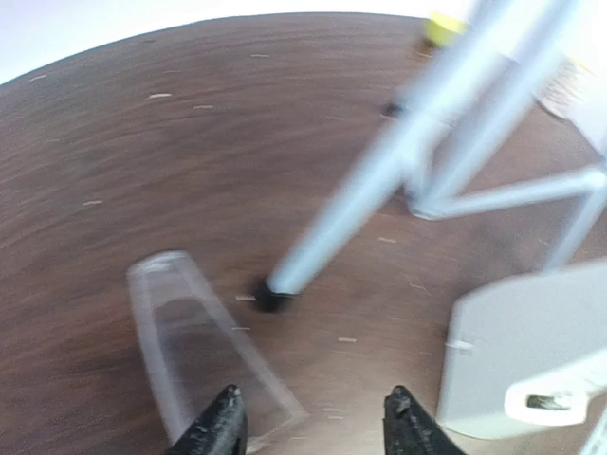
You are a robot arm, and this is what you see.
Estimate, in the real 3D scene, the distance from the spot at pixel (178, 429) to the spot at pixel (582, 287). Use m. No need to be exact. 0.26 m
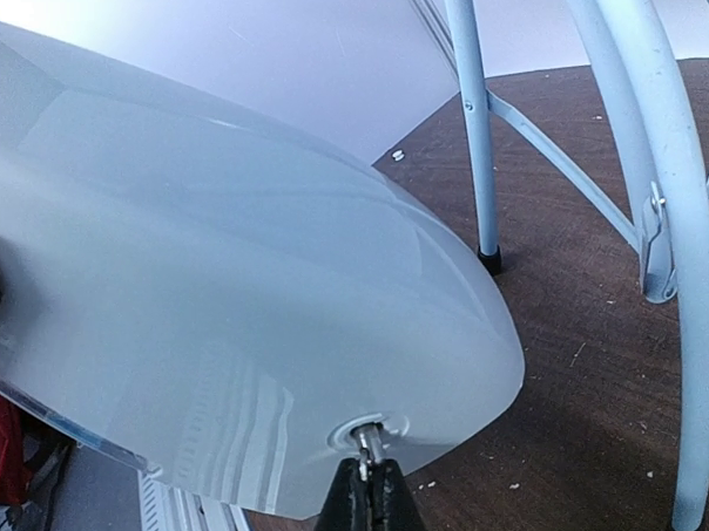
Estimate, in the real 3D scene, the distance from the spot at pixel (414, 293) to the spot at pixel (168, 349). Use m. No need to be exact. 0.05 m
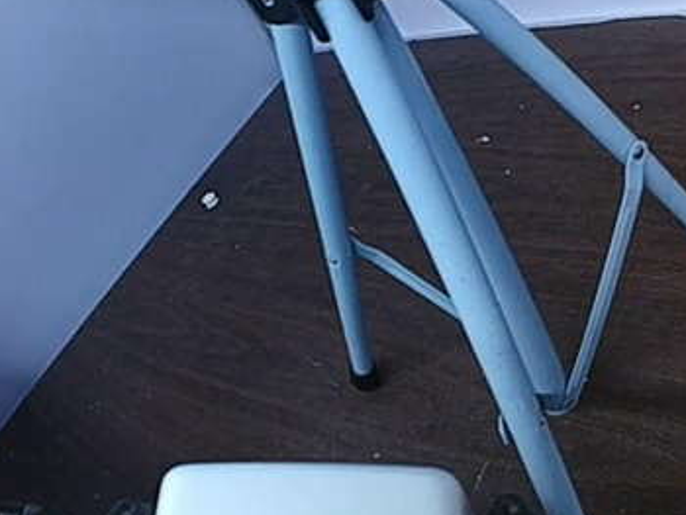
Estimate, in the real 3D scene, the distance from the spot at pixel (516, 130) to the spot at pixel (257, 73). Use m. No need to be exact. 0.47 m
